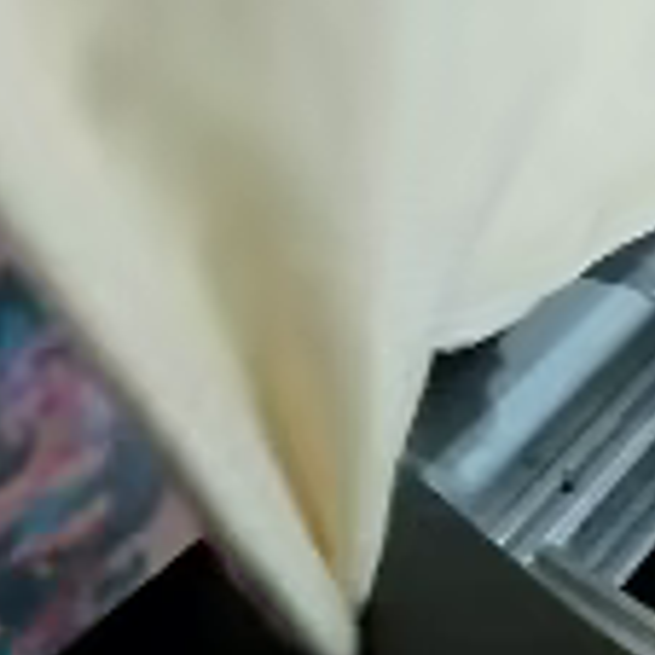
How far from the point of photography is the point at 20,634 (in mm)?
308

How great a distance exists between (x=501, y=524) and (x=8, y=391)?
315 mm

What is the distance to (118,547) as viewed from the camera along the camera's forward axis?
0.320 meters

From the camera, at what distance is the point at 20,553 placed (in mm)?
294

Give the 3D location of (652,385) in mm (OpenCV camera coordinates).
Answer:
(140, 25, 601)

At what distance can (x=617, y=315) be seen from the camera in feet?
1.739

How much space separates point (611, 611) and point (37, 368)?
1.108 ft

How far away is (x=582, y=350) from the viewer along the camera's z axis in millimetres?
517

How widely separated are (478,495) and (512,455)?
2.1cm

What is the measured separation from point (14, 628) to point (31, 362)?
0.234 ft

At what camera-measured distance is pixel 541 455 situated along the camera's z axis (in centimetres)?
55.7

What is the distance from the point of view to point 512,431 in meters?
0.506

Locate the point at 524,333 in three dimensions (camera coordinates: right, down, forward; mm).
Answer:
(66, 2, 468)

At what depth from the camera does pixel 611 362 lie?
56.1cm

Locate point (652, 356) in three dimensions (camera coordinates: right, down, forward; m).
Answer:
(0.140, 0.012, 0.601)

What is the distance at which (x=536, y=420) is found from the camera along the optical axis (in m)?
0.523
